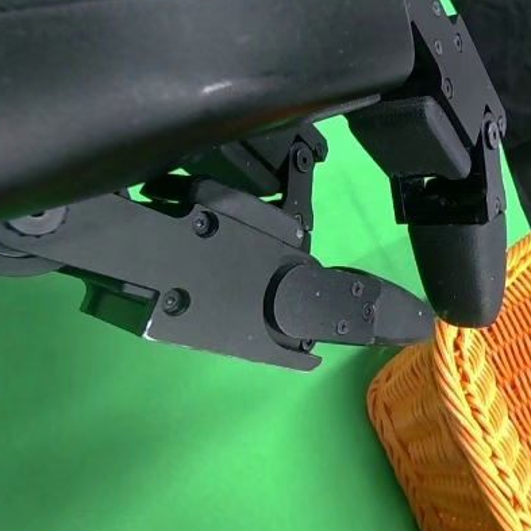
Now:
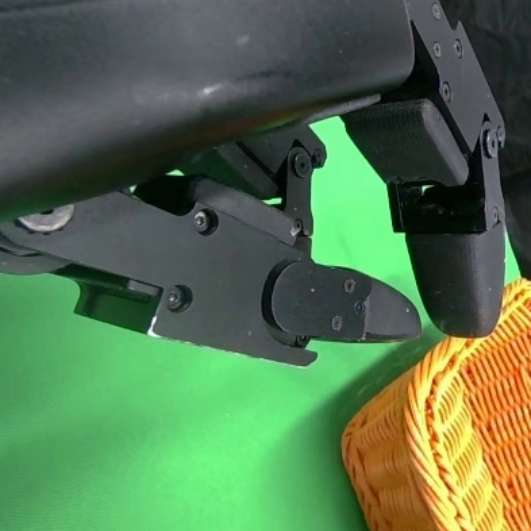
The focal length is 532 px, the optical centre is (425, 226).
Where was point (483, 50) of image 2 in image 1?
[482, 20]
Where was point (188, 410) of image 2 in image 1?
[212, 363]
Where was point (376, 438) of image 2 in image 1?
[403, 389]
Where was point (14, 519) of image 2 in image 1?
[46, 466]
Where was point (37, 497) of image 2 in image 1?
[67, 446]
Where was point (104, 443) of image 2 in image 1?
[130, 395]
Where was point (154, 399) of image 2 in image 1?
[177, 352]
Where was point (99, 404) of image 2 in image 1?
[122, 356]
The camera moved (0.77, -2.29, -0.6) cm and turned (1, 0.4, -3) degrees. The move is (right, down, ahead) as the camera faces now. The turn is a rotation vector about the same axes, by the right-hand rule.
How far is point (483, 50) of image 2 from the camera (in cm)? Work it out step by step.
Same point in image 1: (482, 20)
Lens distortion: small
Without the rotation = (482, 20) rotated by (-1, -0.4, 3) degrees = (488, 34)
Parallax in y = 34 - 50 = -16 px
Pixels from centre = 34 - 226 = -192 px
Depth = (focal length * move down - pixels from centre * move ahead) / parallax = (532 * (-2.29) - (-192) * (-0.6)) / (-16) = (-1218.28 - 115.2) / (-16) = -1333.48 / (-16) = 83.3 cm
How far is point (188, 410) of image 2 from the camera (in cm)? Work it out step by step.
Same point in image 1: (212, 363)
Lens distortion: small
Without the rotation = (212, 363) rotated by (-1, -0.4, 3) degrees = (200, 362)
Parallax in y = 362 - 410 = -48 px
Pixels from centre = 362 - 226 = 136 px
Depth = (focal length * move down - pixels from centre * move ahead) / parallax = (532 * (-2.29) - 136 * (-0.6)) / (-48) = (-1218.28 - (-81.6)) / (-48) = -1136.68 / (-48) = 23.7 cm
